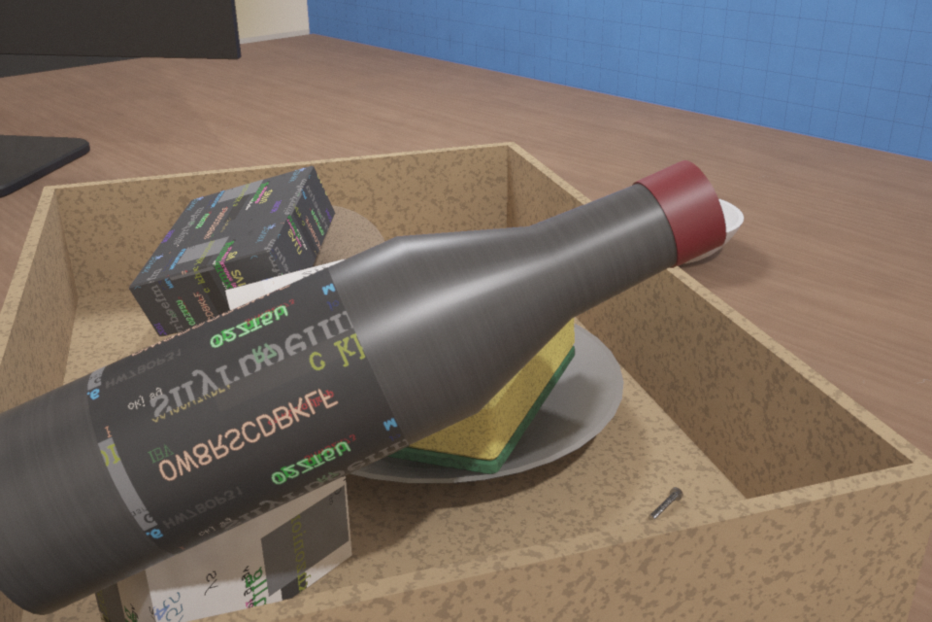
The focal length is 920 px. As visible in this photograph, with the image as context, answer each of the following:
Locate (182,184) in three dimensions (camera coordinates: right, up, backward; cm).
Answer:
(-17.6, 7.9, -57.0)

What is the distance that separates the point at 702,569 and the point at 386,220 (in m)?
0.39

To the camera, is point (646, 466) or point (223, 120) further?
point (223, 120)

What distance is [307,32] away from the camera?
17.415ft

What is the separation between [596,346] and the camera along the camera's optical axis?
46.4 cm

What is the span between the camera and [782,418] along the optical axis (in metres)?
0.36

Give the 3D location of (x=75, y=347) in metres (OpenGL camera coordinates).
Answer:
(-0.222, -0.021, -0.520)

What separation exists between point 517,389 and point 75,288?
0.33 m

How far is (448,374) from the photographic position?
0.26m

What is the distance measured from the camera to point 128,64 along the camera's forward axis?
1285mm

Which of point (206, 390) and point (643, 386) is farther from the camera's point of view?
point (643, 386)

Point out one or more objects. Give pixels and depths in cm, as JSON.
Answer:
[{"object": "box", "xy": [232, 247], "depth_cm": 40.9}, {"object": "bolt", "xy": [673, 497], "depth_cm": 38.5}]

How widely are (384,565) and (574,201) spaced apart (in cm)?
25.2

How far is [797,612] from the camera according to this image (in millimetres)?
293

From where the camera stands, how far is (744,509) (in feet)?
0.89

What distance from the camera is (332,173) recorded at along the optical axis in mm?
595

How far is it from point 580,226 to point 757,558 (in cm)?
11.3

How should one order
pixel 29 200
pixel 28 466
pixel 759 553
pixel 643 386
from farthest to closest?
1. pixel 29 200
2. pixel 643 386
3. pixel 759 553
4. pixel 28 466
